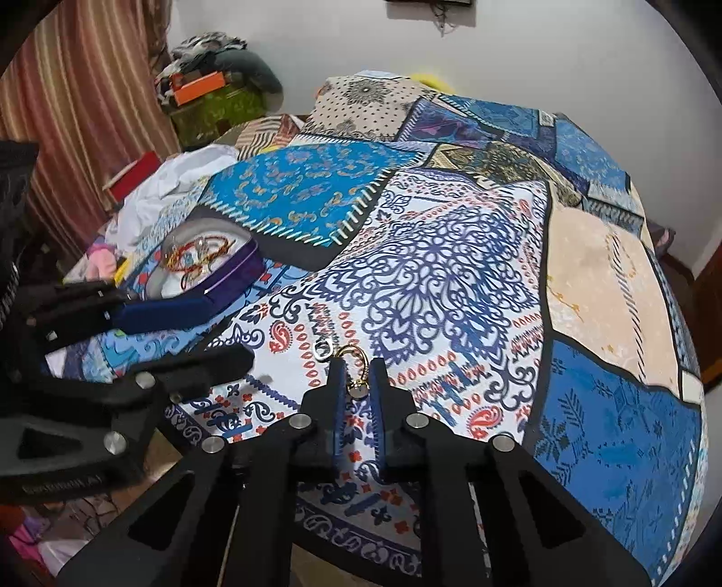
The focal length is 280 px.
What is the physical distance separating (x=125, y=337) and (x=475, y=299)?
0.27 m

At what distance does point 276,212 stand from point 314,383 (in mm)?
202

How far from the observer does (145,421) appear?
0.06 meters

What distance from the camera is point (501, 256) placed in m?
0.15

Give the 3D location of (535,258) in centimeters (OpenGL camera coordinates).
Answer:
(12.7, 2.8, -16.2)

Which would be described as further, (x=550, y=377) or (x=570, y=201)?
(x=570, y=201)

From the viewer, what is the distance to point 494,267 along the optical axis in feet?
0.50

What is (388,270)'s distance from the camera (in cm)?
15.0

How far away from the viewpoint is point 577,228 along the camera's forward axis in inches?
7.36

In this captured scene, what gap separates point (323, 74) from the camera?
3.818ft

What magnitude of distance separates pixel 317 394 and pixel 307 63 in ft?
5.61

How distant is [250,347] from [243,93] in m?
1.72

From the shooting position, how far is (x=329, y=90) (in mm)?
514

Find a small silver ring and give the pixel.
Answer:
(323, 349)

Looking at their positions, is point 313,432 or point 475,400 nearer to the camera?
point 313,432

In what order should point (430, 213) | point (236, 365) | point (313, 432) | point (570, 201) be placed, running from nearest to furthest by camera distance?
point (313, 432) → point (236, 365) → point (430, 213) → point (570, 201)

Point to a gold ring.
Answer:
(354, 361)

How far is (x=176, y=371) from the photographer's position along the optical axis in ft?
0.28

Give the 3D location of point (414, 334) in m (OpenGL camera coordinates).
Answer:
(0.029, -0.017, -0.129)

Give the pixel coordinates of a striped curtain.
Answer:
[77,99]
